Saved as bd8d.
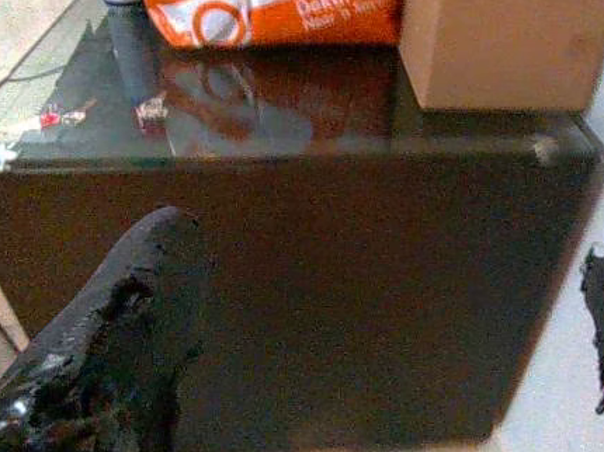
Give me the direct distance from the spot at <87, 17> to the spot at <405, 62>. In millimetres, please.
392 millimetres
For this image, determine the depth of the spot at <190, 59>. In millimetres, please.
611 millimetres
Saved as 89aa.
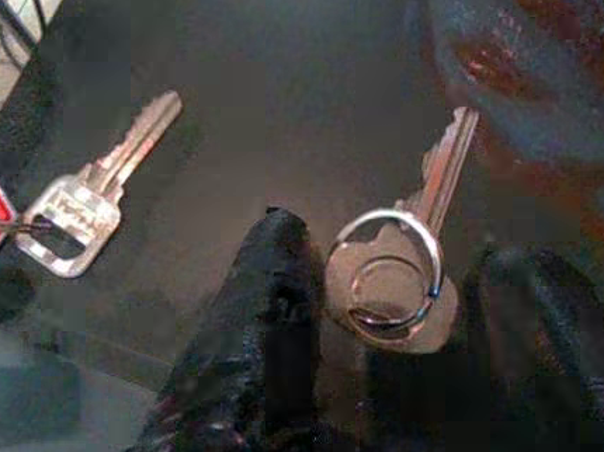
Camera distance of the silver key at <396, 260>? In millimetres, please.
108 millimetres
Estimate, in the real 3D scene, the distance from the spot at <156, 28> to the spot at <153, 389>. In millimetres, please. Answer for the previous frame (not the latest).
665 millimetres
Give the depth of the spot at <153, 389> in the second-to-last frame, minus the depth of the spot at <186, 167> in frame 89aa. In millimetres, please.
-59 millimetres
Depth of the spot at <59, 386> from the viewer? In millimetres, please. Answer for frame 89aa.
126 millimetres
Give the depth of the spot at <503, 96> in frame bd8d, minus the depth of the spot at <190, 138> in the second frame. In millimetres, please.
379 millimetres
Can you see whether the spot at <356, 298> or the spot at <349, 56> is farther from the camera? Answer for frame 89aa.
the spot at <349, 56>
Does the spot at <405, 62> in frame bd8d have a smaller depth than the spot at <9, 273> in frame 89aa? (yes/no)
no
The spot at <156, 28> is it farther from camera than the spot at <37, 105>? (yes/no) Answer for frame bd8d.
yes
